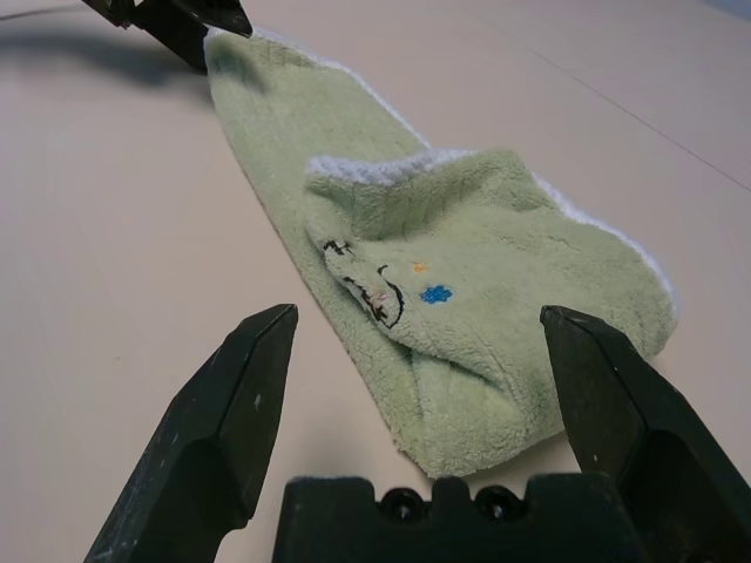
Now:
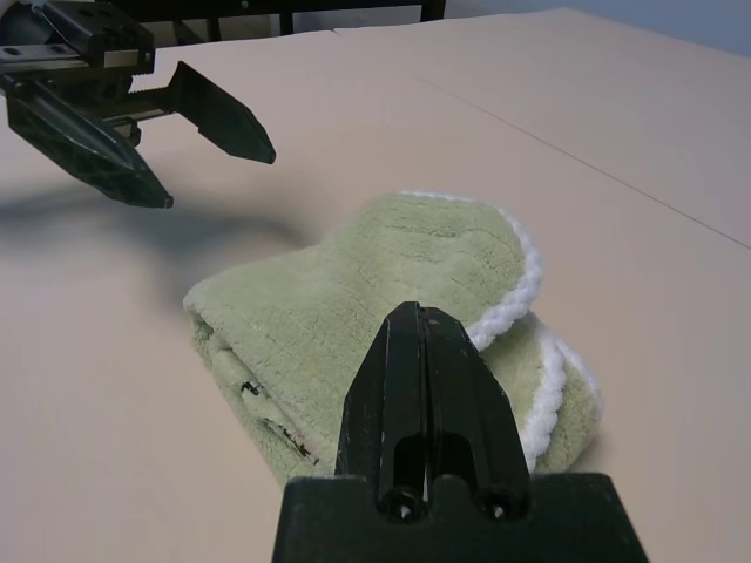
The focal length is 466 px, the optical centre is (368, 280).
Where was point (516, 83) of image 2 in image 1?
[576, 40]
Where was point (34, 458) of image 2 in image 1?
[108, 332]
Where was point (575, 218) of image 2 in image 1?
[634, 181]
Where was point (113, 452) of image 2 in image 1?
[185, 337]
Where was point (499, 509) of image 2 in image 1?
on the gripper
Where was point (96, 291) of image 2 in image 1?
[159, 181]
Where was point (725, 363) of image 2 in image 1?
out of view
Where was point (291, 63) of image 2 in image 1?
out of view
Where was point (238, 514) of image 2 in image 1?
[313, 410]
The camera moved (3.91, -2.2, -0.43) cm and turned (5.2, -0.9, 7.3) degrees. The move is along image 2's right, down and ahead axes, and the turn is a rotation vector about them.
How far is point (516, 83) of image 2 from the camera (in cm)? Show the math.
In image 1: (576, 40)
Lens distortion: small
With the camera's turn undone = (576, 40) rotated by (-5.2, 0.9, -7.3) degrees = (547, 66)
Disparity in x = 547 - 516 = 31 px
Pixels from centre = 547 - 368 = 179 px
Depth = (focal length × move right - pixels from centre × move ahead) / disparity = (466 × 3.91 - 179 × (-0.43)) / 31 = (1822.06 - (-76.97)) / 31 = 1899.03 / 31 = 61.3 cm
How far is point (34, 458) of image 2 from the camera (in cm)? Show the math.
In image 1: (108, 332)
Lens distortion: small
With the camera's turn undone = (108, 332) rotated by (-5.2, 0.9, -7.3) degrees = (125, 407)
Disparity in x = 125 - 34 = 91 px
Pixels from centre = 125 - 368 = -243 px
Depth = (focal length × move right - pixels from centre × move ahead) / disparity = (466 × 3.91 - (-243) × (-0.43)) / 91 = (1822.06 - 104.49) / 91 = 1717.57 / 91 = 18.9 cm
